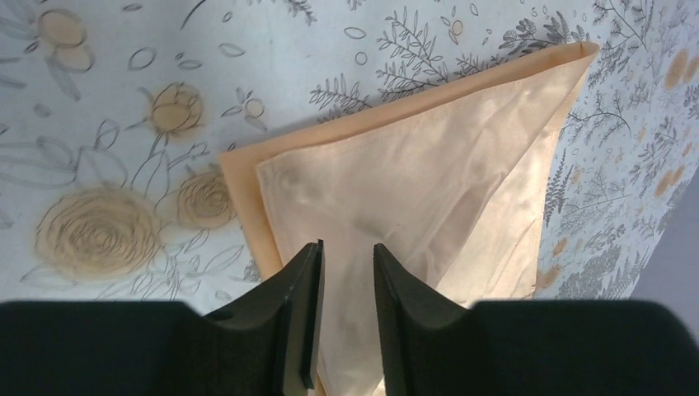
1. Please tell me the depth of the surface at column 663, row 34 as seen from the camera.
~31.2 centimeters
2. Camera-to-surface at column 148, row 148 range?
~13.2 centimeters
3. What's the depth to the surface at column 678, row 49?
~33.9 centimeters
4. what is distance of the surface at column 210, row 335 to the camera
~4.2 centimeters
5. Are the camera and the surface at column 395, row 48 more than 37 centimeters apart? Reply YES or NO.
NO
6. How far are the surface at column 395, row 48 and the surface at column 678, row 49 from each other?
~34.7 centimeters
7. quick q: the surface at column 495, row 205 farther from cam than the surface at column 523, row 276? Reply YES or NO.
NO
